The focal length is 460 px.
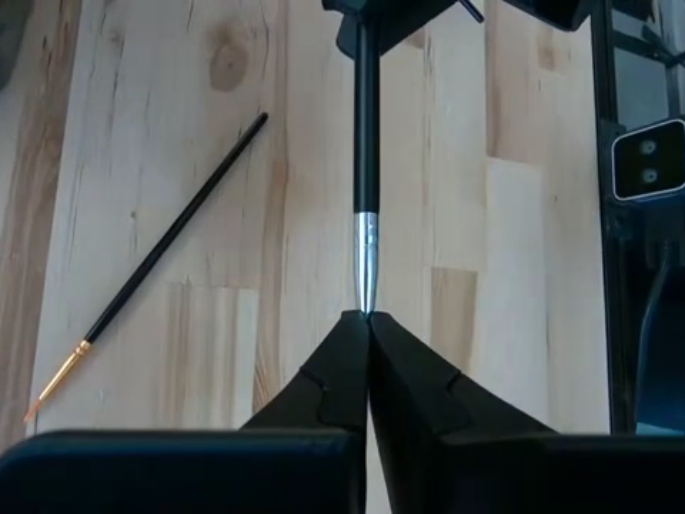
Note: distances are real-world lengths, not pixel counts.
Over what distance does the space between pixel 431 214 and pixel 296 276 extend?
86mm

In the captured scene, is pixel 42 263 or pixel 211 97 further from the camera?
pixel 211 97

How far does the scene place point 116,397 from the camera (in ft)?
0.595

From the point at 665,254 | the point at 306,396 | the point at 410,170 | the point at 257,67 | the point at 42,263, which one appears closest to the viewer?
the point at 306,396

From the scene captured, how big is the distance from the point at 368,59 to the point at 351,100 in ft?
0.452

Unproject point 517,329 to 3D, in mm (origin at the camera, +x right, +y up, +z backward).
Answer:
(100, -42, -270)

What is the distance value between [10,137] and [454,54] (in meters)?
0.234

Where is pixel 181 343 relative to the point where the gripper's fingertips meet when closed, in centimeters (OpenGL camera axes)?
(-7.4, -1.7, -8.5)

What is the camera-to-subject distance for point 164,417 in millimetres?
188

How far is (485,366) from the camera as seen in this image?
10.16 inches

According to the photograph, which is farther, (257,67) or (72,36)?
(257,67)

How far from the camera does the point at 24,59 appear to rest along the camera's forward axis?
18.3cm

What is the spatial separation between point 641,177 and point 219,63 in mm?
255

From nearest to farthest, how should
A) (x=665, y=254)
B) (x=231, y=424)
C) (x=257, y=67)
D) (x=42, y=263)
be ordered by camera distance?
(x=42, y=263), (x=231, y=424), (x=257, y=67), (x=665, y=254)

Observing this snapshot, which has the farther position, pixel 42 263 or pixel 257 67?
pixel 257 67

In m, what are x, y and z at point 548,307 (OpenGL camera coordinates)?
(0.124, -0.031, -0.282)

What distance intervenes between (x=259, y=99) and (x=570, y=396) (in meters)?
0.245

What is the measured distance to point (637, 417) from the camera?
0.988ft

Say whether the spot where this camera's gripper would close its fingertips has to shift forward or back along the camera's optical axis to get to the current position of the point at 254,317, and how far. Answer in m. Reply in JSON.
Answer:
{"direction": "forward", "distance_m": 0.099}

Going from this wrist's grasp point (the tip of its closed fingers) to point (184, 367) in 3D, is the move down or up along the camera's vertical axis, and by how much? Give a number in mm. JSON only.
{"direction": "down", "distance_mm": 27}

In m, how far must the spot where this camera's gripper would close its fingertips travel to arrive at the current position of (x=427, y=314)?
0.143

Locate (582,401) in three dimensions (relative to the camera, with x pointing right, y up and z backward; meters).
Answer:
(0.146, -0.088, -0.285)

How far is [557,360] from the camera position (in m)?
0.280

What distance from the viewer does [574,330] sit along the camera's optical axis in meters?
0.289

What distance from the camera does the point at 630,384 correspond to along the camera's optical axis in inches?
11.89

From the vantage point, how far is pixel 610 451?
0.035 meters

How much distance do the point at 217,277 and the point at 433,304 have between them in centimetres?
11.4
